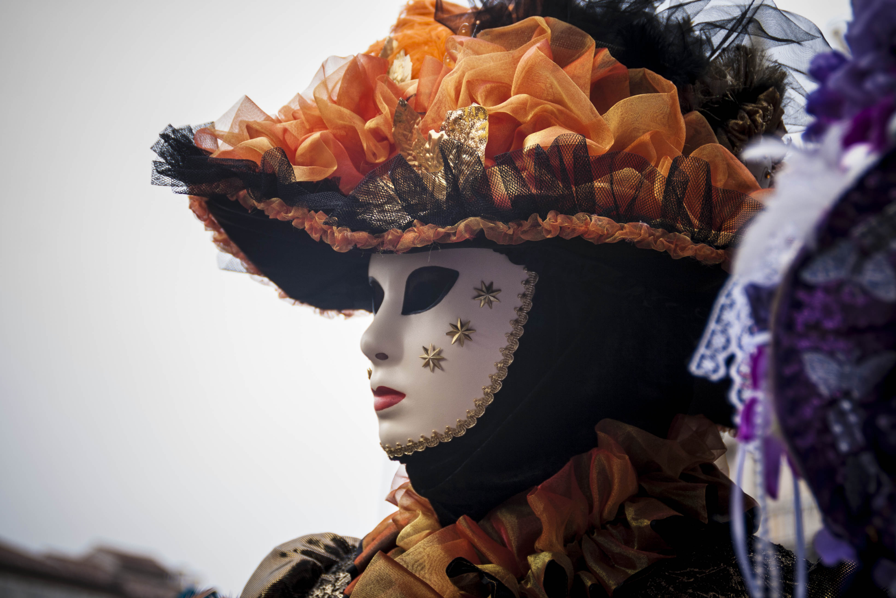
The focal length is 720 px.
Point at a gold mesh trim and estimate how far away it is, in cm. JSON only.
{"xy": [486, 389], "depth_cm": 62.6}
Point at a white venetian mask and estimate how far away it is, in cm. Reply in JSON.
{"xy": [424, 343], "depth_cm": 63.4}
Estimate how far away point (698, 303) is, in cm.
63.9
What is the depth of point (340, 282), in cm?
81.9
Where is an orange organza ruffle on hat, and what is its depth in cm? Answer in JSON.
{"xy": [468, 231], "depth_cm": 54.5}
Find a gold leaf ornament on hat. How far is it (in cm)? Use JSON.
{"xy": [430, 143], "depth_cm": 56.7}
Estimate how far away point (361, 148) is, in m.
0.64
